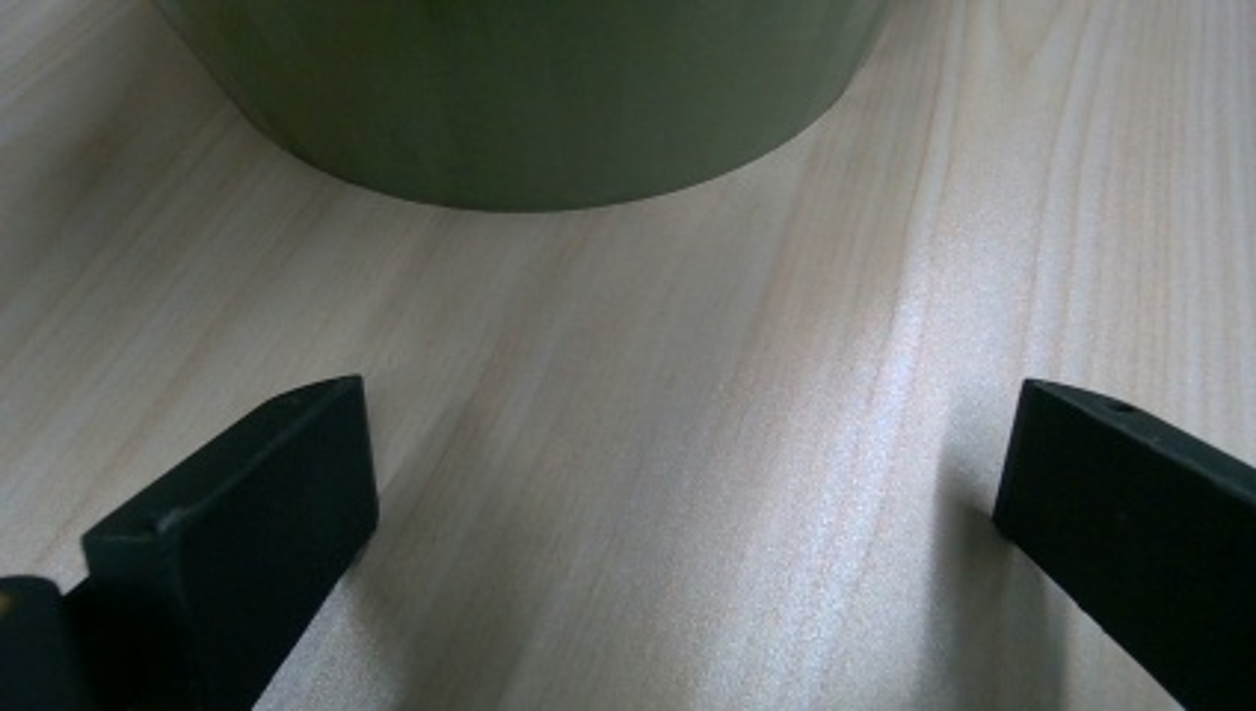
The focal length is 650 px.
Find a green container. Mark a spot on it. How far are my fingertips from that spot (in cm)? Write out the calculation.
Where the fingertips would meet: at (682, 398), depth ≈ 11.4 cm
Green container: at (496, 105), depth ≈ 9.2 cm
Ahead = object depth − fingertip depth = 9.2 − 11.4 = -2.2 cm
Right of the fingertips ≈ -2.9 cm
Down from the fingertips ≈ -4.3 cm
Straight-line distance = √(ahead² + right² + down²) = √((-2.2)² + (-2.9)² + (-4.3)²) = 5.6 cm
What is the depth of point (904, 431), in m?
0.103
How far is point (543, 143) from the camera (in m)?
0.109
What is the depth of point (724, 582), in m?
0.093
